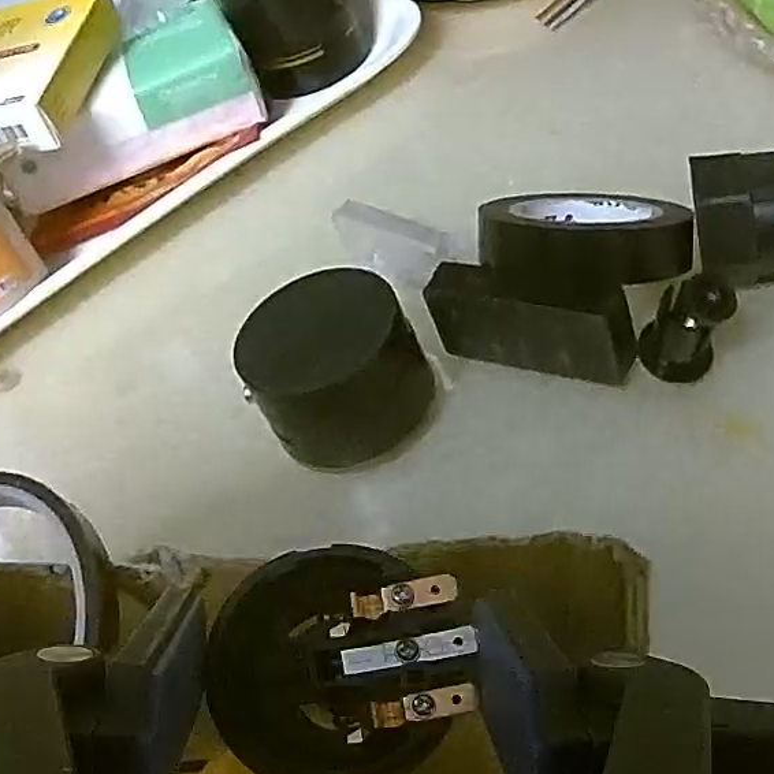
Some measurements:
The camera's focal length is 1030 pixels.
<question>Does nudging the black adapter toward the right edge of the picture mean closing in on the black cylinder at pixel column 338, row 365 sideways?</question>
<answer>No</answer>
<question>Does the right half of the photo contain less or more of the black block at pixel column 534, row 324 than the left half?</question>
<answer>More</answer>
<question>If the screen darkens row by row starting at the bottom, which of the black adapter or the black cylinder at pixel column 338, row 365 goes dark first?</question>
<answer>The black cylinder</answer>
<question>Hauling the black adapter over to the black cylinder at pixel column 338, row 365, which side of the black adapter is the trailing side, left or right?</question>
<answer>Right</answer>
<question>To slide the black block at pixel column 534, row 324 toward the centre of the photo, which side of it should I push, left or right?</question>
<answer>Right</answer>
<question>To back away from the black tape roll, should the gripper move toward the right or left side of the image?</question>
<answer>Left</answer>
